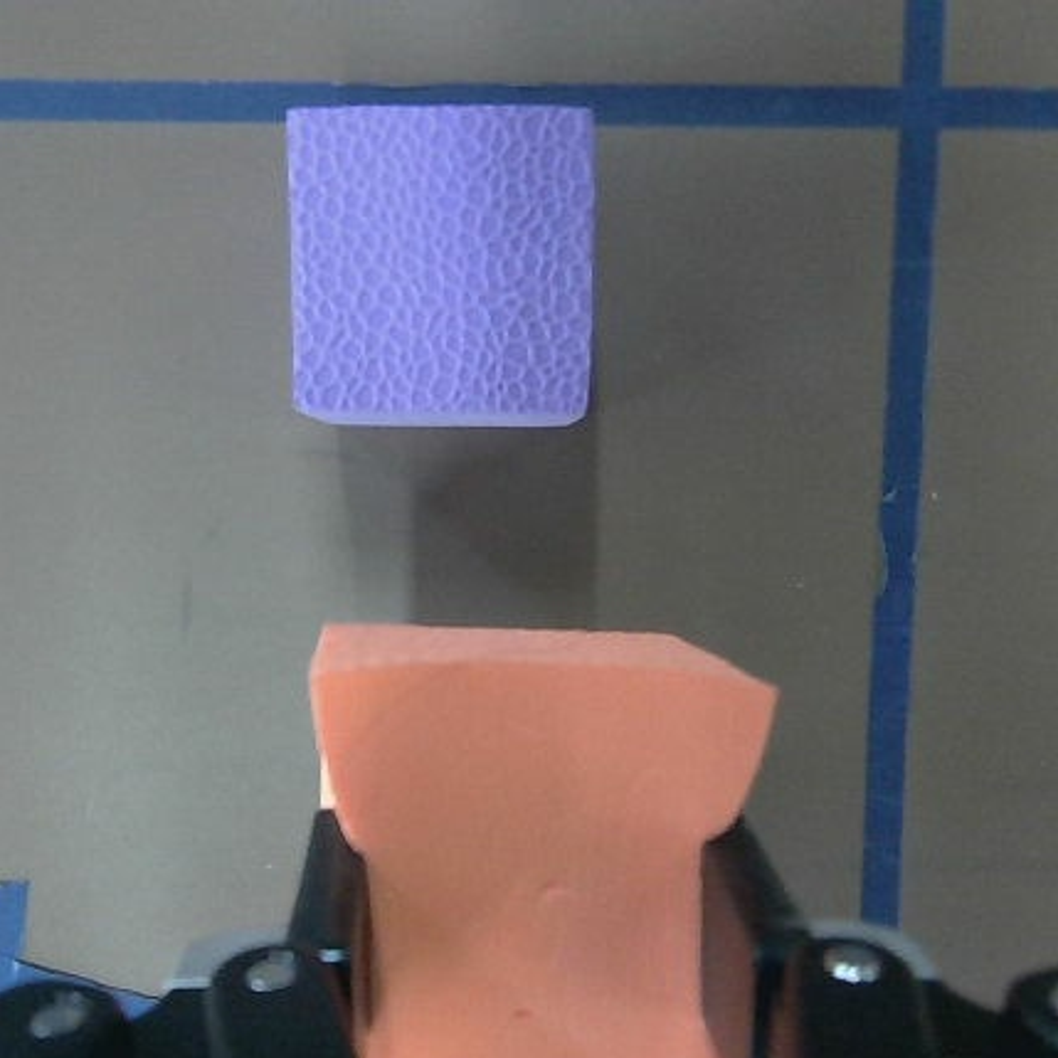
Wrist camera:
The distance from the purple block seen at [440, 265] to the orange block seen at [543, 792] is 11.9 cm.
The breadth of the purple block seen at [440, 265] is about 5.8 cm.
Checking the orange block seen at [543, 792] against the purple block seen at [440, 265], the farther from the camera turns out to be the purple block.
